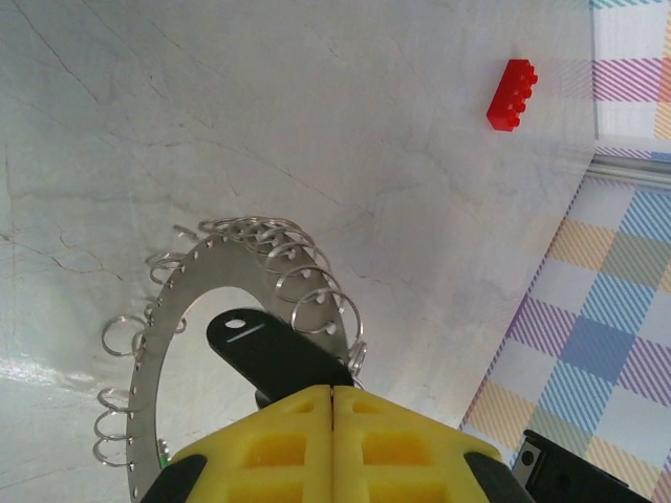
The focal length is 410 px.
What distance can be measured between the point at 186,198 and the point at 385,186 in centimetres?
17.1

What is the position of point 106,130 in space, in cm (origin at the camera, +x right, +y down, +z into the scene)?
(-9.8, -5.4, 17.9)

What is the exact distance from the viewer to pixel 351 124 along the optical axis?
0.28 metres

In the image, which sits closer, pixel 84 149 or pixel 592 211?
pixel 84 149

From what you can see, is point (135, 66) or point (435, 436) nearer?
point (435, 436)

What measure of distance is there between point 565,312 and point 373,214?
0.58m

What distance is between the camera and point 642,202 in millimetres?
752

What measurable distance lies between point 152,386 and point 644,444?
0.73m

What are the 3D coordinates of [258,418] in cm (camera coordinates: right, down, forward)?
(-1.3, 3.0, 7.4)

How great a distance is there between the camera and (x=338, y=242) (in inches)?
12.34

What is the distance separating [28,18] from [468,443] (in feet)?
0.64

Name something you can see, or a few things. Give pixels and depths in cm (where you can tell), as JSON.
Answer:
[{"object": "keyring", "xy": [157, 335]}, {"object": "small red toy block", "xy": [512, 94], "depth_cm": 41.1}]

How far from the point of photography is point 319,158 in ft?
0.90

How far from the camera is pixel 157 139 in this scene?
0.643 ft

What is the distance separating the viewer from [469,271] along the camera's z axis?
0.51 metres

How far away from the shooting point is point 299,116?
0.826 ft

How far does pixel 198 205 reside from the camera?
22.2 centimetres
